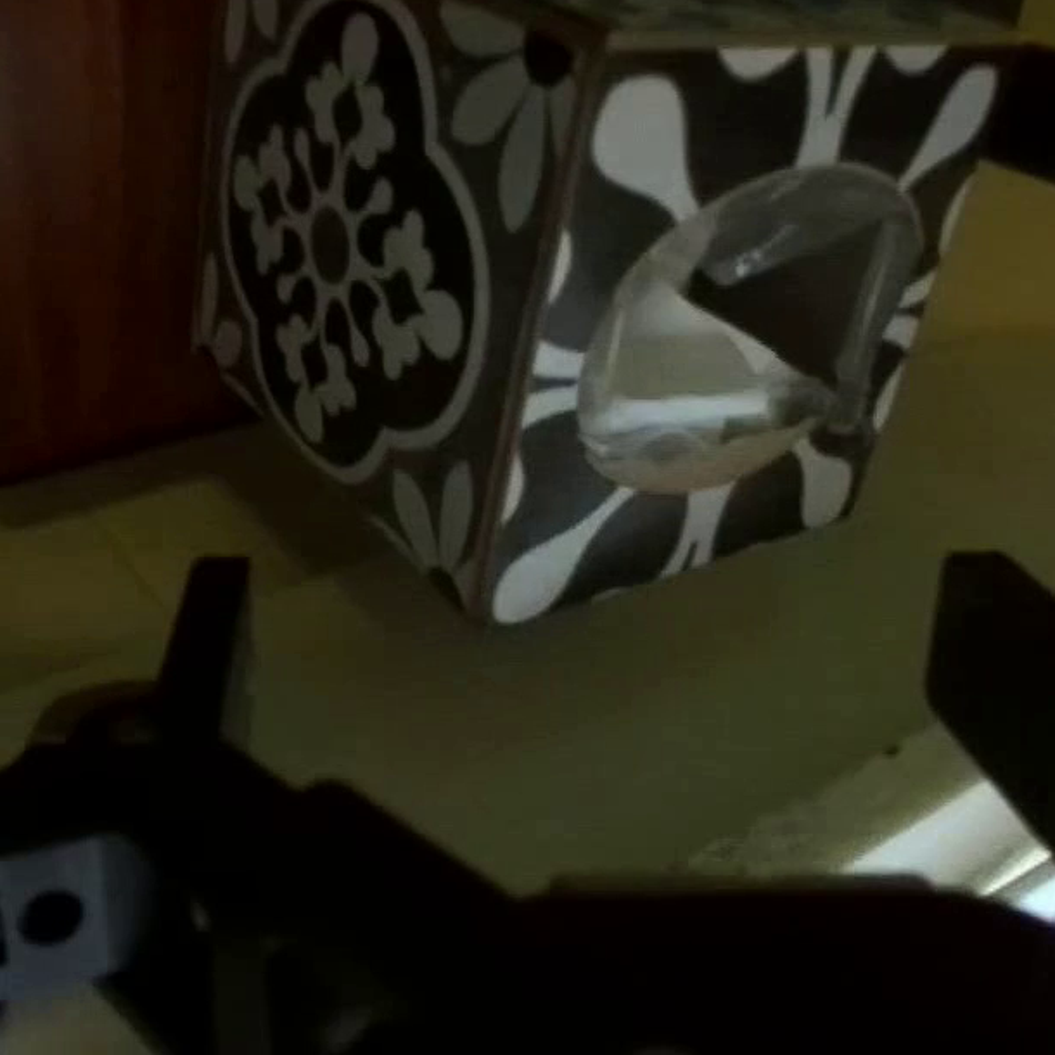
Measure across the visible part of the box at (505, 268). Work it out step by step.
Actual size ≈ 16.3 cm
Endpoints: (205, 244), (926, 303)
Size in pixels = sqrt((926 - 205)^2 + (303 - 244)^2) = 723 px
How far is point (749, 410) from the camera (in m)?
0.254
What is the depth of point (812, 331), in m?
0.260
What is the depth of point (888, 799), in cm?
26.8
